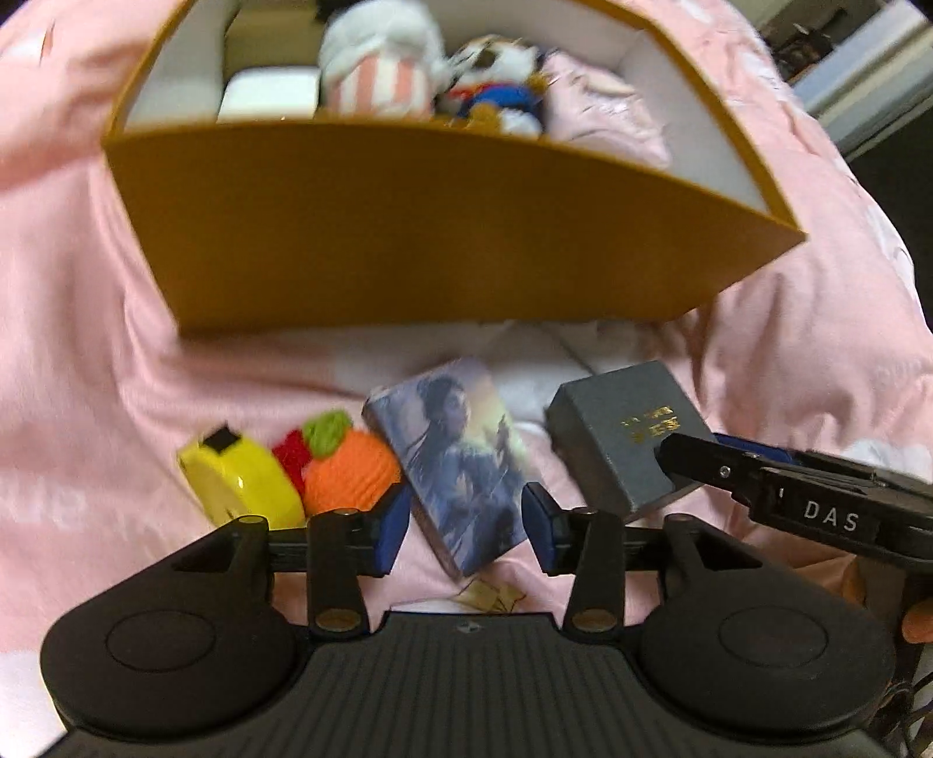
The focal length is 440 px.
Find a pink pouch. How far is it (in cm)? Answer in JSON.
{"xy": [600, 111], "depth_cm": 23.3}
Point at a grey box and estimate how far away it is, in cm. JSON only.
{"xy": [624, 431], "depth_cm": 19.8}
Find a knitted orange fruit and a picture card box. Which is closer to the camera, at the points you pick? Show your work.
Knitted orange fruit: pixel (349, 466), depth ≈ 15.8 cm
Picture card box: pixel (460, 460), depth ≈ 18.6 cm
Depths: 15.8 < 18.6
Answer: knitted orange fruit
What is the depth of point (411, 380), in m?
0.19
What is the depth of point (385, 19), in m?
0.17
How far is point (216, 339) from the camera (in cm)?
16.9
